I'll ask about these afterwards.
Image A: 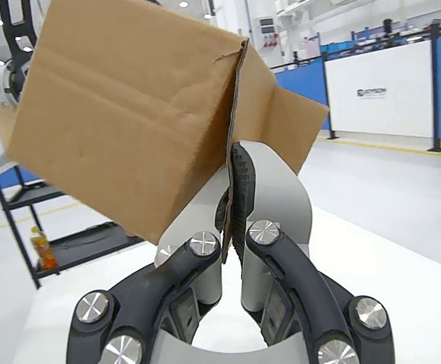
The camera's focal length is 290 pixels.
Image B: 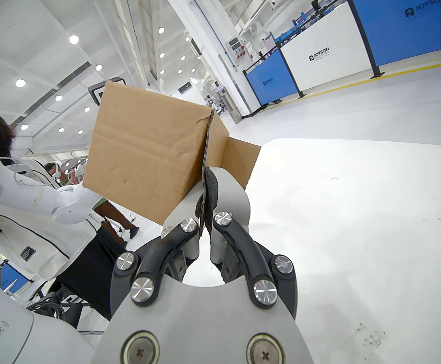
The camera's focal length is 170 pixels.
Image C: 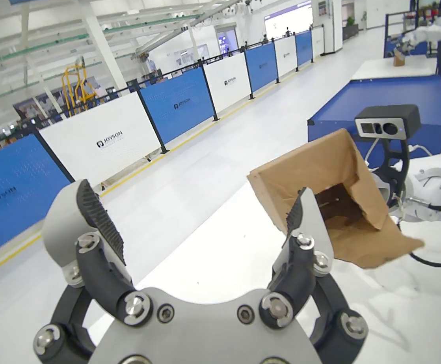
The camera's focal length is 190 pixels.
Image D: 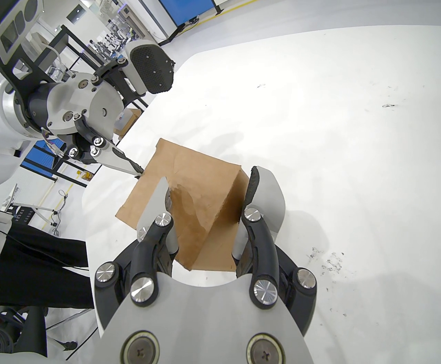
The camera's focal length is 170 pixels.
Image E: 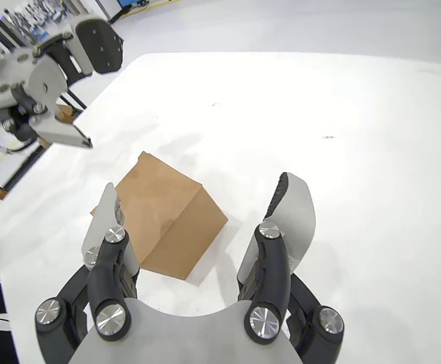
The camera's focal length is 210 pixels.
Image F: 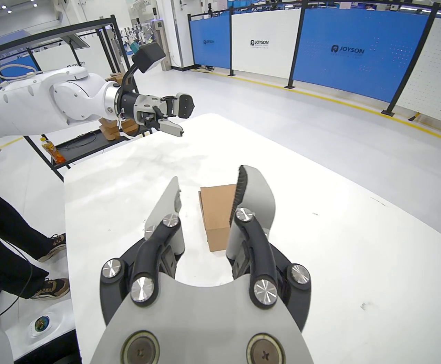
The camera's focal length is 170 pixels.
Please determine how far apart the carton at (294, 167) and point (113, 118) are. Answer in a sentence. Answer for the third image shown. The distance from the carton at (294, 167) to point (113, 118) is 2.969 metres.
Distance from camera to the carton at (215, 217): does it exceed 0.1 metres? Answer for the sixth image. Yes
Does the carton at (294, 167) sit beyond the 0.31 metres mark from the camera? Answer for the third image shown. No
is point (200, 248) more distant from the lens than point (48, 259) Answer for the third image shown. No
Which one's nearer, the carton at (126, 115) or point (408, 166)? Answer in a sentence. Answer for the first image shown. Of the carton at (126, 115) and point (408, 166), the camera is closer to the carton at (126, 115).
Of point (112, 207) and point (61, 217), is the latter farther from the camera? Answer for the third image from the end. Yes
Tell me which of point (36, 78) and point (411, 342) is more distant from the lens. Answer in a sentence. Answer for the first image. Of point (36, 78) and point (411, 342), the one sitting further away is point (411, 342).
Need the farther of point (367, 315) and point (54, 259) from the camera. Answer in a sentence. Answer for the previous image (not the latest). Of point (367, 315) and point (54, 259), the one sitting further away is point (54, 259).
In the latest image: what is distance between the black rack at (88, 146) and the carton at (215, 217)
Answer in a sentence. As the crow flies, the black rack at (88, 146) to the carton at (215, 217) is 1.370 metres.
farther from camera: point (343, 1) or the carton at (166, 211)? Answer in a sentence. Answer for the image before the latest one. Of point (343, 1) and the carton at (166, 211), the one farther from the camera is point (343, 1).
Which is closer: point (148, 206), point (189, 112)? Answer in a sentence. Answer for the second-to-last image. Weighing point (148, 206) against point (189, 112) for camera distance, the nearer is point (148, 206).
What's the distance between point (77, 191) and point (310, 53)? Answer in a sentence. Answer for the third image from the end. Measured in 3D, the distance from point (77, 191) to point (310, 53) is 3.246 metres.
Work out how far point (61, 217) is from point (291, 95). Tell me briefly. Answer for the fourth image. Going straight from point (61, 217) to point (291, 95) covers 3.260 metres.
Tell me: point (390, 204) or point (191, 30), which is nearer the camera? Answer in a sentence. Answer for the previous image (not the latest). Of point (390, 204) and point (191, 30), the lower depth value goes to point (390, 204).
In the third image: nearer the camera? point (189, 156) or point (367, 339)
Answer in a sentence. From the camera's viewpoint, the closer of point (189, 156) and point (367, 339) is point (367, 339).
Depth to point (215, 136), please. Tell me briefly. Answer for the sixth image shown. Point (215, 136) has a depth from the camera of 0.565 metres.
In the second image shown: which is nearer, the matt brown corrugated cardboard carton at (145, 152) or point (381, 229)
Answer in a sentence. Of the matt brown corrugated cardboard carton at (145, 152) and point (381, 229), the one in front from the camera's view is the matt brown corrugated cardboard carton at (145, 152).
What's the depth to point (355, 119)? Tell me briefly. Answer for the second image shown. The distance between the lens and point (355, 119) is 1.592 metres.
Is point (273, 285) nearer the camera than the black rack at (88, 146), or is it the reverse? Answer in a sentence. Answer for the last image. When point (273, 285) and the black rack at (88, 146) are compared by distance to the camera, the closer is point (273, 285).
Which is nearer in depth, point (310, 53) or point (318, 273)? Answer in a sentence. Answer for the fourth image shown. Comparing point (310, 53) with point (318, 273), the nearer to the camera is point (318, 273).
